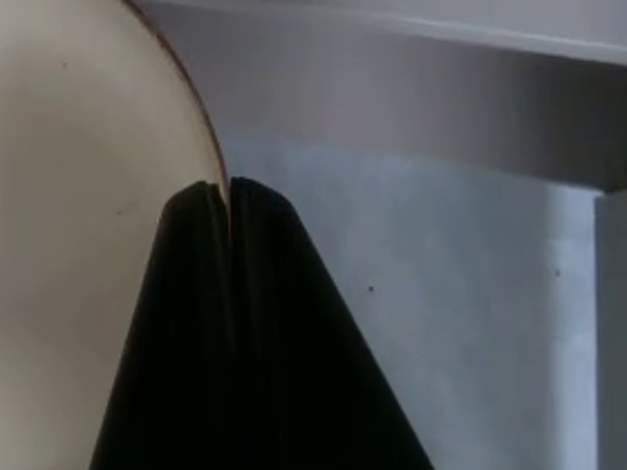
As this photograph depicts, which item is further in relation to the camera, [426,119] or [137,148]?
[426,119]

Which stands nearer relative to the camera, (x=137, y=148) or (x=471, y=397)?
(x=137, y=148)

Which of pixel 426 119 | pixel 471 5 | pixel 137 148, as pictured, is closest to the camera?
pixel 137 148

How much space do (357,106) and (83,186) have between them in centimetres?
46.9

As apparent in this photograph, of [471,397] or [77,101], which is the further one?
[471,397]

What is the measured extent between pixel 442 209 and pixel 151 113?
59.6 cm

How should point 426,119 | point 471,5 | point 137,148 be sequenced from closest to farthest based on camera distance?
1. point 137,148
2. point 471,5
3. point 426,119

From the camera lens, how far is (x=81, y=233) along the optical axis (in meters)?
0.165

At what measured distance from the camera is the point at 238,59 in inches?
24.52

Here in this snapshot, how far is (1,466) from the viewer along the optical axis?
160 mm

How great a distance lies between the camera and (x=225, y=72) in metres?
0.623

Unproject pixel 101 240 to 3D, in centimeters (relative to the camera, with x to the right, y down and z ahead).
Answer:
(-5.0, 0.1, 16.5)

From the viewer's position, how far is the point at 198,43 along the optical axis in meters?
0.628

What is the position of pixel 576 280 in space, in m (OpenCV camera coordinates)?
(0.234, 0.042, 0.728)

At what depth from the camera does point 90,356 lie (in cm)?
16.4

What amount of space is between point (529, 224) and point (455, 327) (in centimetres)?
11.8

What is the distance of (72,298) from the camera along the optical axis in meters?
0.166

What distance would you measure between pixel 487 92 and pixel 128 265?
497 mm

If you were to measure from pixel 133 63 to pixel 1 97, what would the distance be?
1.49 inches

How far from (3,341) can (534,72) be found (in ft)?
1.738

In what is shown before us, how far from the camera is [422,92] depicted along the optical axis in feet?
2.016

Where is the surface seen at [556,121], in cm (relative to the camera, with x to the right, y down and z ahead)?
(18.2, -8.8, 60.8)

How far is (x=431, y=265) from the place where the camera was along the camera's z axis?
2.403 feet
